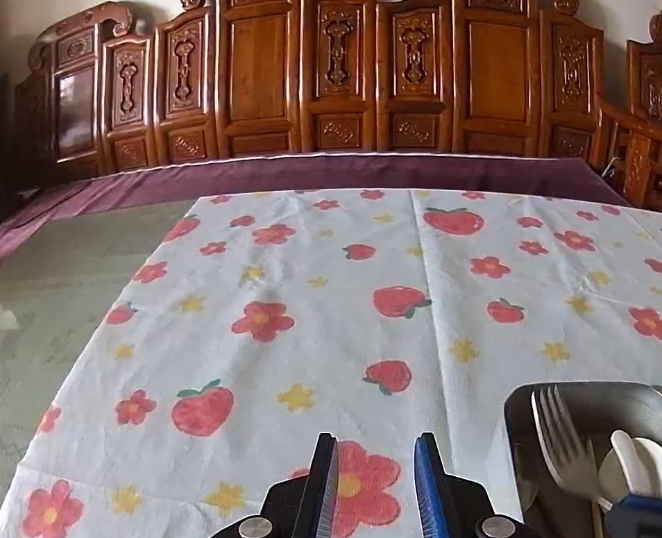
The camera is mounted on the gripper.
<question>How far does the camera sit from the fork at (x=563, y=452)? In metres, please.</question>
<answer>0.190 m.</answer>
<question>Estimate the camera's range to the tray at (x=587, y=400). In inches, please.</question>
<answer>8.7 in.</answer>
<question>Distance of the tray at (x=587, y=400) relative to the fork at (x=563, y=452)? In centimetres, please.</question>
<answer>5.1 cm.</answer>
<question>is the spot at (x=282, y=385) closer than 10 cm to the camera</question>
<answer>No.</answer>
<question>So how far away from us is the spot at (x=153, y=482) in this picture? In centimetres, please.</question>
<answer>24.3 cm.</answer>
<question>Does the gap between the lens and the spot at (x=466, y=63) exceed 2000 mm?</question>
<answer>No.</answer>
